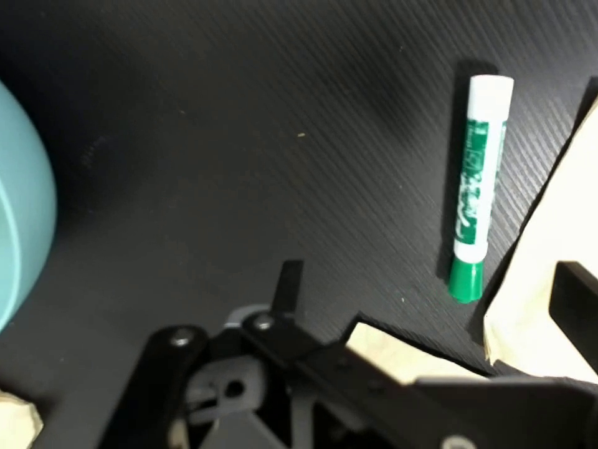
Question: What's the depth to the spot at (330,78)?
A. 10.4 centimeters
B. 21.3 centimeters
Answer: B.

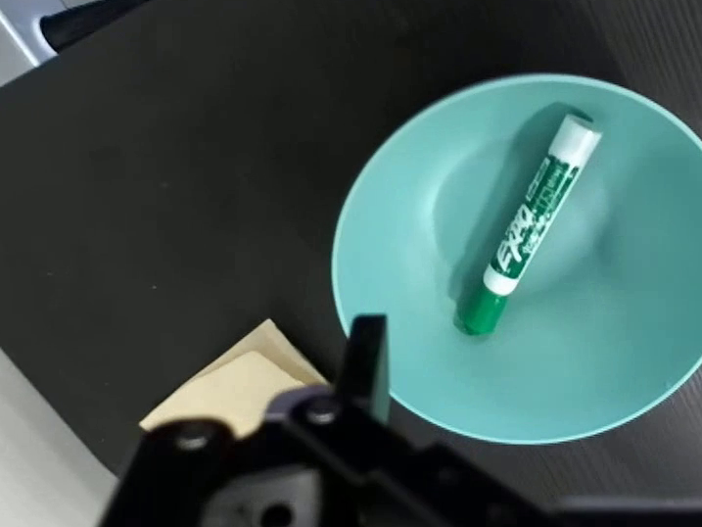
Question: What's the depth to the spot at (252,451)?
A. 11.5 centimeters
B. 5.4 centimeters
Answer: A.

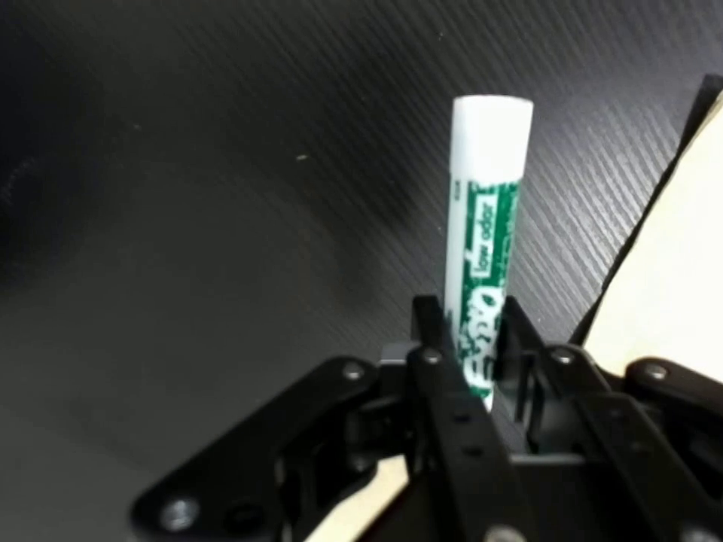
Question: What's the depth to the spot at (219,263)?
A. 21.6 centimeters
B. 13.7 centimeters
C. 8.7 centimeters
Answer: A.

